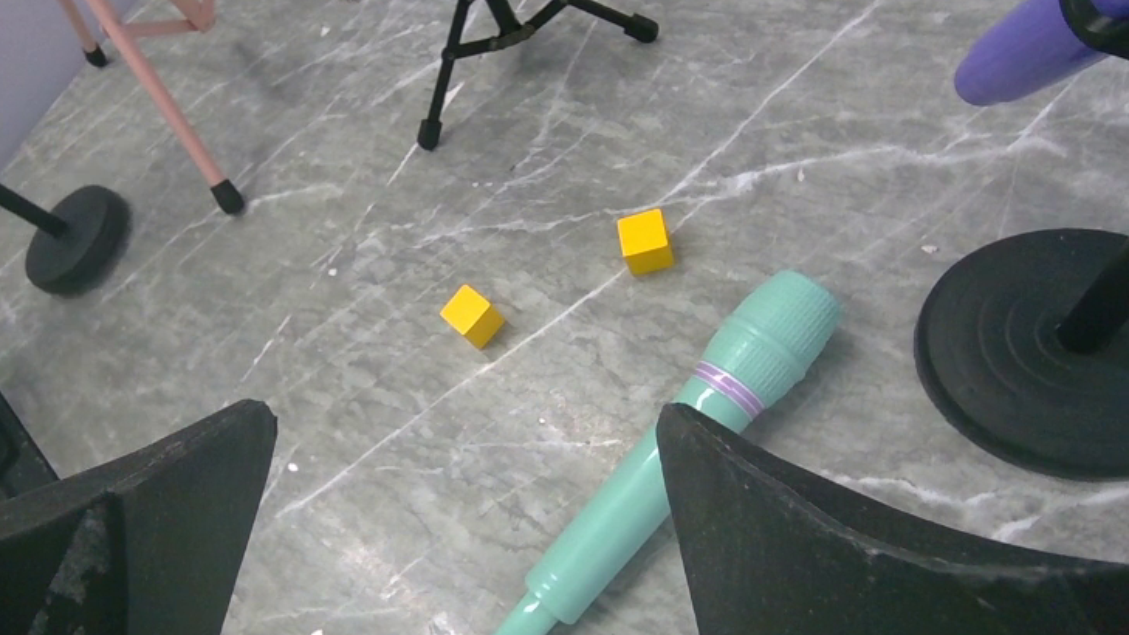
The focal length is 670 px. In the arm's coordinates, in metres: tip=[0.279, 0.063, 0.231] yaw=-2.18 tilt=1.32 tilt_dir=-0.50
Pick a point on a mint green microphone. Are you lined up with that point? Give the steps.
Mint green microphone: at (767, 343)
Where the gripper would land if lowered vertically: (637, 535)
Error right in the image ≈ 0.070 m
Error up in the image ≈ 0.081 m
Image right, in the arm's axes = (cos(yaw), sin(yaw)) = (cos(-2.18), sin(-2.18)) = (-0.572, -0.820)
Image up, in the arm's axes = (-sin(yaw), cos(yaw)) = (0.820, -0.572)
Move = error right × image right + error up × image up = 0.070 × (-0.572, -0.820) + 0.081 × (0.820, -0.572) = (0.026, -0.104) m
Goal = tip + move = (0.279, 0.063) + (0.026, -0.104) = (0.305, -0.041) m
Length of the move = √(0.026² + (-0.104)²) = 0.107 m
Lined up (within 0.02 m)? 0.107 ≥ 0.02, so no
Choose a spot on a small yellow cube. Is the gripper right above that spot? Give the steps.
Small yellow cube: at (645, 242)
Where the gripper would land if lowered vertically: (637, 535)
Error right in the image ≈ 0.019 m
Error up in the image ≈ 0.157 m
Image right, in the arm's axes = (cos(yaw), sin(yaw)) = (cos(-2.18), sin(-2.18)) = (-0.572, -0.820)
Image up, in the arm's axes = (-sin(yaw), cos(yaw)) = (0.820, -0.572)
Move = error right × image right + error up × image up = 0.019 × (-0.572, -0.820) + 0.157 × (0.820, -0.572) = (0.118, -0.105) m
Goal = tip + move = (0.279, 0.063) + (0.118, -0.105) = (0.397, -0.042) m
Length of the move = √(0.118² + (-0.105)²) = 0.158 m
Lined up (within 0.02 m)? 0.158 ≥ 0.02, so no
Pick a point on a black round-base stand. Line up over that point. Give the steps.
Black round-base stand: at (1027, 383)
Where the gripper would land if lowered vertically: (637, 535)
Error right in the image ≈ 0.172 m
Error up in the image ≈ 0.056 m
Image right, in the arm's axes = (cos(yaw), sin(yaw)) = (cos(-2.18), sin(-2.18)) = (-0.572, -0.820)
Image up, in the arm's axes = (-sin(yaw), cos(yaw)) = (0.820, -0.572)
Move = error right × image right + error up × image up = 0.172 × (-0.572, -0.820) + 0.056 × (0.820, -0.572) = (-0.052, -0.173) m
Goal = tip + move = (0.279, 0.063) + (-0.052, -0.173) = (0.227, -0.110) m
Length of the move = √((-0.052)² + (-0.173)²) = 0.181 m
Lined up already (within 0.02 m)? 0.181 ≥ 0.02, so no
